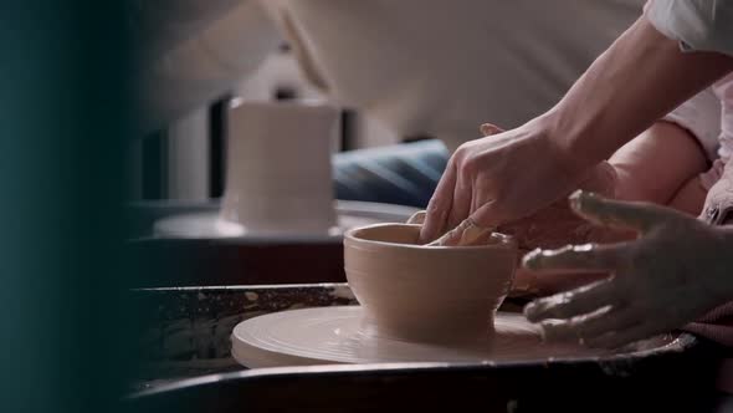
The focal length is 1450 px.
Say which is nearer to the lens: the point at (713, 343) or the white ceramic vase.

point at (713, 343)

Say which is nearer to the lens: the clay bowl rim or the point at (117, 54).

point at (117, 54)

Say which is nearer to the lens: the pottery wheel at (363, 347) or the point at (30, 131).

point at (30, 131)

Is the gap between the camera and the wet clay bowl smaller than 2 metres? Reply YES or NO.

YES

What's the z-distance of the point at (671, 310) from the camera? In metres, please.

0.986

